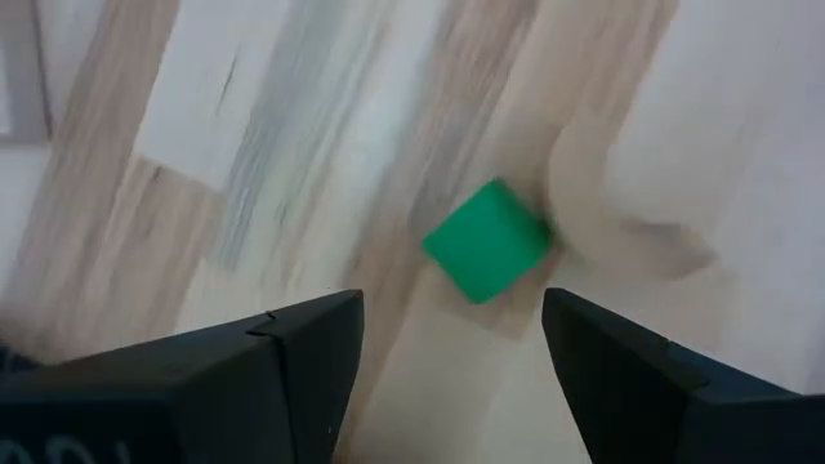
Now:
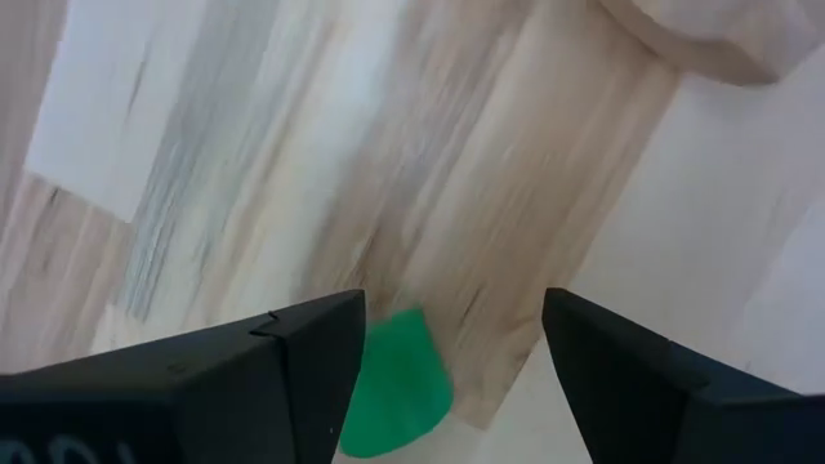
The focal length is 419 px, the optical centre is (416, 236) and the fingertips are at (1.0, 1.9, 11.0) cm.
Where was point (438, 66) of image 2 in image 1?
[468, 56]
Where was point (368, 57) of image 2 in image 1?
[412, 53]
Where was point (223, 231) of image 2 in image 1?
[299, 194]
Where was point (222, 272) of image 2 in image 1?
[298, 228]
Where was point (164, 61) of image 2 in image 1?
[251, 59]
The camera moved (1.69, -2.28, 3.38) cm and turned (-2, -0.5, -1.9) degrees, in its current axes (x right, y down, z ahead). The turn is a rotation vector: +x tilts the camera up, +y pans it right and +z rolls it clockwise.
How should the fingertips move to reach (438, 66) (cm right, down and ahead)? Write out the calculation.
Match in image 1: (468, 56)
Lens distortion: small
Corrected for the turn = (468, 56) rotated by (2, 0.5, 1.9) degrees = (479, 40)
Disparity in x = 479 − 438 = 41 px
Pixels from centre = 479 − 416 = 63 px
Depth = (focal length × move right − pixels from centre × move ahead) ÷ disparity = (419 × 1.69 − 63 × 3.38) ÷ 41 = (708.11 − 212.94) ÷ 41 = 495.17 ÷ 41 = 12.1 cm
Right of the camera = (x − centre x) × depth ÷ focal length = (438 − 416) × 12.1 ÷ 419 = 0.6 cm
Down from the camera = (y − centre y) × depth ÷ focal length = (66 − 236) × 12.1 ÷ 419 = -4.9 cm
Offset = (right, down, depth) − fingertips = (0.6, -4.9, 12.1) − (1.0, 1.9, 11.0) = (-0.4, -6.8, 1.1) cm
Would the fingertips close on that exact spot? no
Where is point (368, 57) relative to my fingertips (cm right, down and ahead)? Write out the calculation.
Match in image 1: (412, 53)
Lens distortion: small
Corrected for the turn = (412, 53) rotated by (2, 0.5, 1.9) degrees = (422, 35)
Disparity in x = 422 − 368 = 54 px
Pixels from centre = 422 − 416 = 6 px
Depth = (focal length × move right − pixels from centre × move ahead) ÷ disparity = (419 × 1.69 − 6 × 3.38) ÷ 54 = (708.11 − 20.28) ÷ 54 = 687.83 ÷ 54 = 12.7 cm
Right of the camera = (x − centre x) × depth ÷ focal length = (368 − 416) × 12.7 ÷ 419 = -1.5 cm
Down from the camera = (y − centre y) × depth ÷ focal length = (57 − 236) × 12.7 ÷ 419 = -5.4 cm
Offset = (right, down, depth) − fingertips = (-1.5, -5.4, 12.7) − (1.0, 1.9, 11.0) = (-2.5, -7.3, 1.7) cm
Would the fingertips close on that exact spot? no
